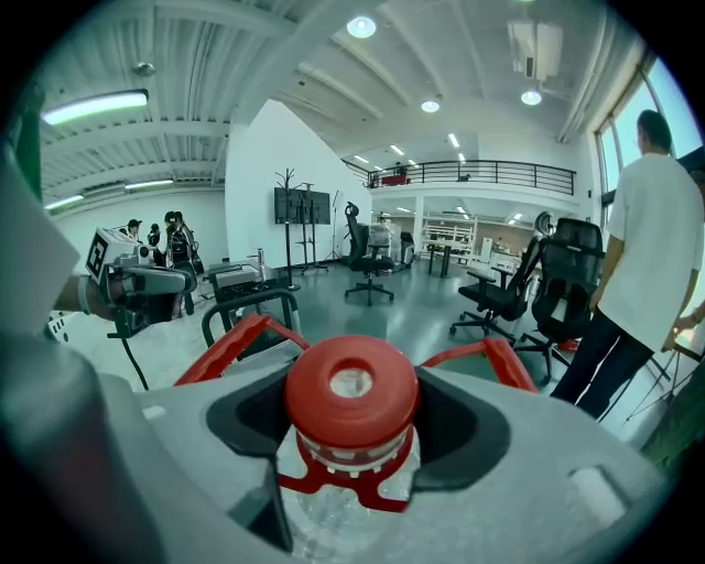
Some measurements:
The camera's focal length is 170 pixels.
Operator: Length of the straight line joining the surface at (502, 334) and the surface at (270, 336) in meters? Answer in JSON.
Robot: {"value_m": 2.08}
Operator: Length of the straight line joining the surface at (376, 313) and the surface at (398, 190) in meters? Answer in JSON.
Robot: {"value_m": 5.35}
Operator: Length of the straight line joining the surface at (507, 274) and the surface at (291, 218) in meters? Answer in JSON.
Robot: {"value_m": 3.42}
